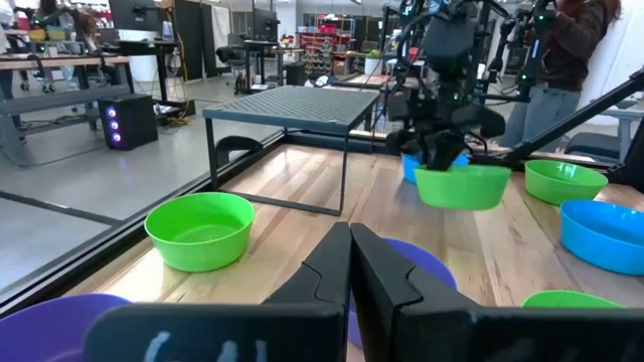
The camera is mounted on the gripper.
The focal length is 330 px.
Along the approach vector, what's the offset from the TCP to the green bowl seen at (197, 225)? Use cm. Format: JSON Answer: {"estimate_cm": 27.8}
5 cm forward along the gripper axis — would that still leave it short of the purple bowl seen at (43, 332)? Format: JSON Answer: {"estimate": true}
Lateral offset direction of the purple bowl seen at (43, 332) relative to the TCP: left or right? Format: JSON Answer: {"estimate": "left"}
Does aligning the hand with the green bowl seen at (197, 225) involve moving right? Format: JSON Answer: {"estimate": false}
